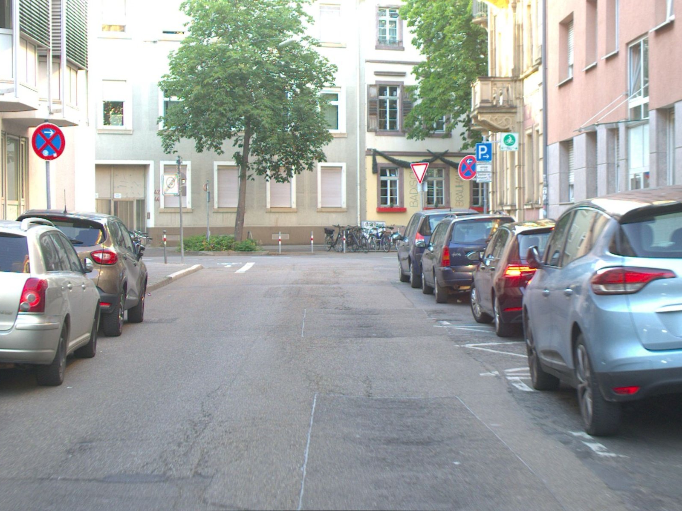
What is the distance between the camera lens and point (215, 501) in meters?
7.67

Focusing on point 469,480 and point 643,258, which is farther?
point 643,258

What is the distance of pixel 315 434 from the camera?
9.98 m

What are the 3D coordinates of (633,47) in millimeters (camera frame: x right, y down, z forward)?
(5610, -3969, 28123)

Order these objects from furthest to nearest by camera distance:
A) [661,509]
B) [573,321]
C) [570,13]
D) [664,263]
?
1. [570,13]
2. [573,321]
3. [664,263]
4. [661,509]

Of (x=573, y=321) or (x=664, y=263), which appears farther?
(x=573, y=321)

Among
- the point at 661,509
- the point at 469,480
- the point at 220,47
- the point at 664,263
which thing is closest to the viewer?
the point at 661,509

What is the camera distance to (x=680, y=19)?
23994 mm

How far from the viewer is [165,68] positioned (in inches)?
2546

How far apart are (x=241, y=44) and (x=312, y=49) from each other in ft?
11.9

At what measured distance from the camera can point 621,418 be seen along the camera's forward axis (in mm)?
9711

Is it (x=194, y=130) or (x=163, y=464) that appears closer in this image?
(x=163, y=464)

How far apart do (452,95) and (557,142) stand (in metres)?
26.2

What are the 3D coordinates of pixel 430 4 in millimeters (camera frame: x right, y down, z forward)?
(3860, -10729, 62809)

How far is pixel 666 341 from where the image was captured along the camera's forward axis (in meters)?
9.37

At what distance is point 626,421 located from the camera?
9705 millimetres

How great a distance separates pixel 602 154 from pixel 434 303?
7347 mm

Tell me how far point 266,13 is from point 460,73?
9963mm

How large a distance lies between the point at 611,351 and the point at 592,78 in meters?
22.6

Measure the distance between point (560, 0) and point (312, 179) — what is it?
32.7 meters

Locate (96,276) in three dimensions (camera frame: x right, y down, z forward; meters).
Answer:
(-2.57, 0.22, 15.32)

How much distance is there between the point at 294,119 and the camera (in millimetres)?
58558

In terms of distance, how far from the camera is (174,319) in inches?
865
